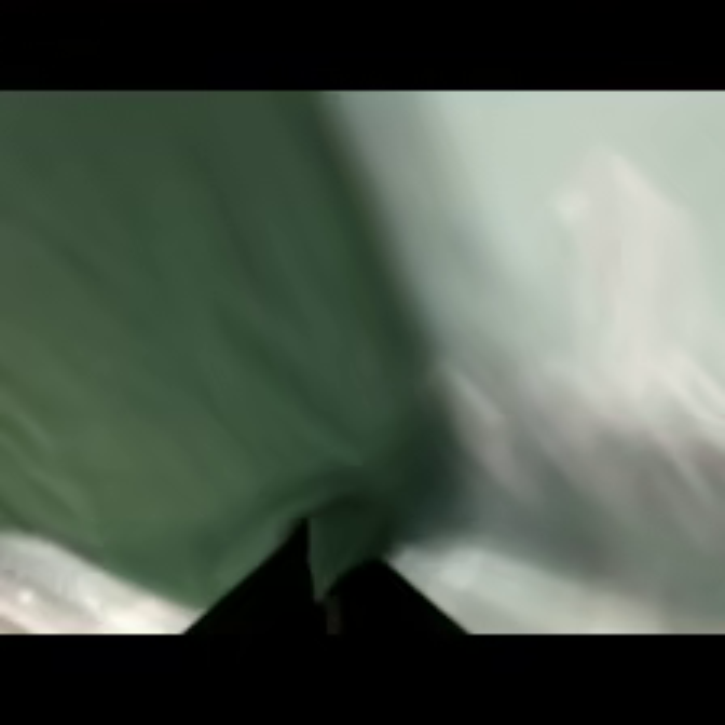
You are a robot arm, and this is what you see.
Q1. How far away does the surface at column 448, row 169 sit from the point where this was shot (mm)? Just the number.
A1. 112

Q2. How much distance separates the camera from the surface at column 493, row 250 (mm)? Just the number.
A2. 115

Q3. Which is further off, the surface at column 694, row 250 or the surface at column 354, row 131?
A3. surface at column 354, row 131

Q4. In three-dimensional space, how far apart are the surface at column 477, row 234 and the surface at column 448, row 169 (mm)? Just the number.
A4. 11

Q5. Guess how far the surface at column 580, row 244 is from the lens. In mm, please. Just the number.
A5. 106

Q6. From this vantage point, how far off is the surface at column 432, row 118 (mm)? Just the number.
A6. 109

